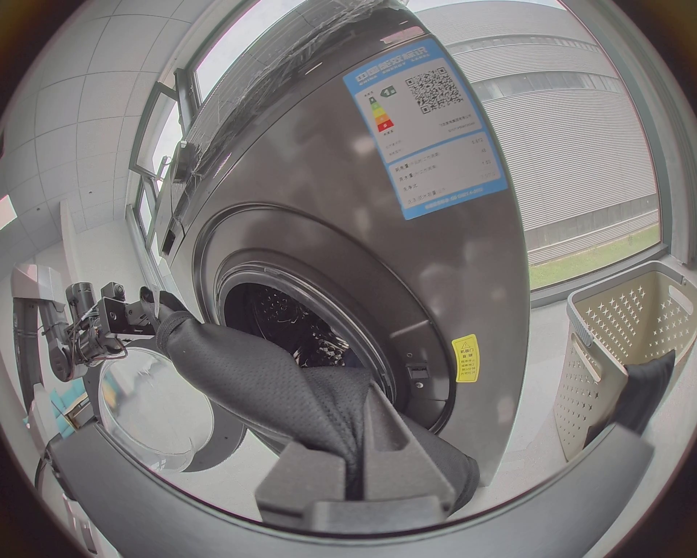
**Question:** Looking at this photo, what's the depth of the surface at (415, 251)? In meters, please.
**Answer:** 0.120 m

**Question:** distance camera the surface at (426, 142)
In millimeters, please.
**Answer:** 90 mm

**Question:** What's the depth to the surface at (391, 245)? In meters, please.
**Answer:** 0.125 m

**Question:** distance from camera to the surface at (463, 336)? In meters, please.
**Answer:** 0.126 m

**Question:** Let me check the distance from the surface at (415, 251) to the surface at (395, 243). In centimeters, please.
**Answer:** 1.4 cm

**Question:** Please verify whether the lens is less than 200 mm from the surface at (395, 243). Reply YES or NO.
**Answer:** YES

